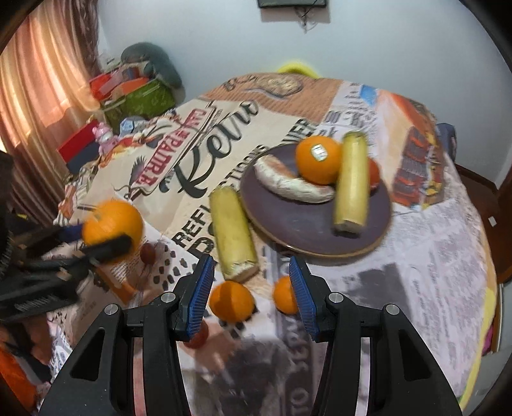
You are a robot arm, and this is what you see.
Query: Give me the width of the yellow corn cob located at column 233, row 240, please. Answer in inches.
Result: Around 1.4 inches, I'd say.
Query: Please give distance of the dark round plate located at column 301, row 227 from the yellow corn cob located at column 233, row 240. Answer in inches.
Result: The distance is about 2.9 inches.
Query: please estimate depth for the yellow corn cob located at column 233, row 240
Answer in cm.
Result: Approximately 18.2 centimeters.
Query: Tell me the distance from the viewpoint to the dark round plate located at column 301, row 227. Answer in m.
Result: About 0.207 meters from the camera.
